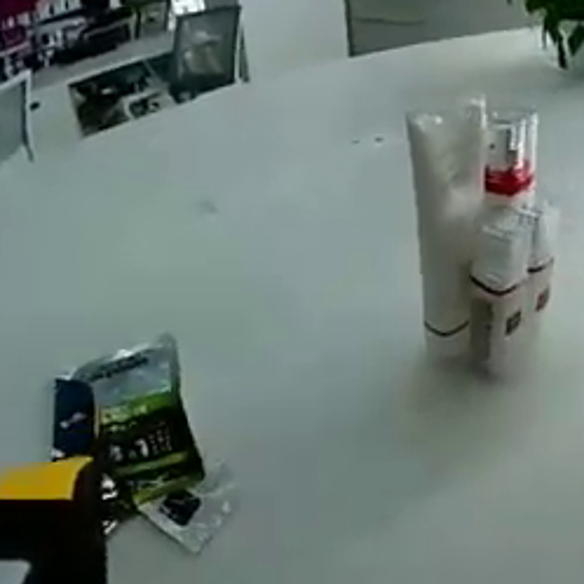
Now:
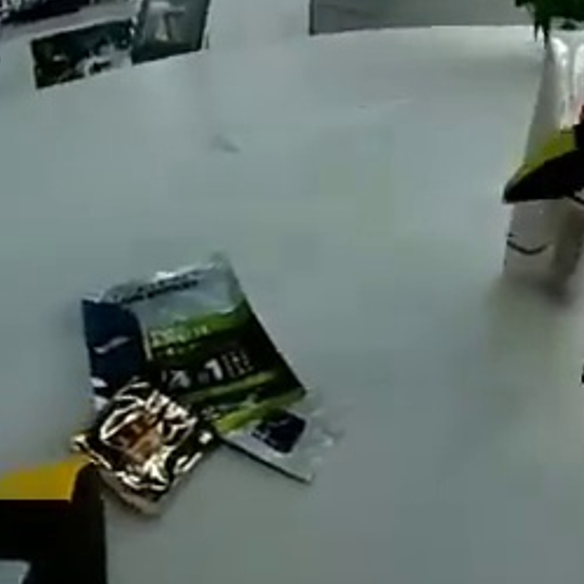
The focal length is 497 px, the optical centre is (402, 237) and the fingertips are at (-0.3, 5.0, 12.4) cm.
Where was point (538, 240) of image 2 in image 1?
[454, 320]
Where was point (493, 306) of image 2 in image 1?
[415, 382]
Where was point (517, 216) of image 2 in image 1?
[431, 296]
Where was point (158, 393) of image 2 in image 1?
[97, 466]
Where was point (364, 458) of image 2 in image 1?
[255, 532]
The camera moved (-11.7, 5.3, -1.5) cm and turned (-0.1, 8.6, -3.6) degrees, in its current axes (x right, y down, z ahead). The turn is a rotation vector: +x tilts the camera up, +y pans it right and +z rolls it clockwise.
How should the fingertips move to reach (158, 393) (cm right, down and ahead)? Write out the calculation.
Same point in image 1: (97, 466)
Lens distortion: too large to triangulate
Estimated depth ≈ 24.4 cm
Right of the camera ≈ -13.7 cm
Down from the camera ≈ 8.7 cm
Offset = (right, down, depth) - fingertips = (-13.7, 8.7, 24.4) - (-0.3, 5.0, 12.4) = (-13.4, 3.7, 12.0) cm
Between the fingers? no
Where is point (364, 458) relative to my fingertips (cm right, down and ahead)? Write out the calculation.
Same point in image 1: (255, 532)
Lens distortion: too large to triangulate
Estimated depth ≈ 23.2 cm
Right of the camera ≈ -1.9 cm
Down from the camera ≈ 11.1 cm
Offset = (right, down, depth) - fingertips = (-1.9, 11.1, 23.2) - (-0.3, 5.0, 12.4) = (-1.6, 6.1, 10.8) cm
Between the fingers? no
